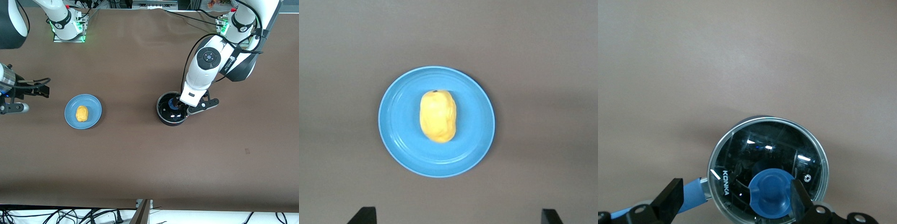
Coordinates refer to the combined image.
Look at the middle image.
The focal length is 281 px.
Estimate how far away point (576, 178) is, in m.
0.520
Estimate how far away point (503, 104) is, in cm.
48.7
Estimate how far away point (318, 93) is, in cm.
48.7
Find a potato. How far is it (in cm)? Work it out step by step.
Pixel: (438, 116)
Edge pixels: (438, 90), (438, 141)
Size in pixels = 141 - 90 = 51 px
Real size ~ 8.4 cm
Distance from the camera = focal length * real size / size in pixels = 281 * 8.4 / 51 = 46.3 cm
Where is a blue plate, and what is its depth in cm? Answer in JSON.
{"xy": [471, 144], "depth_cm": 49.5}
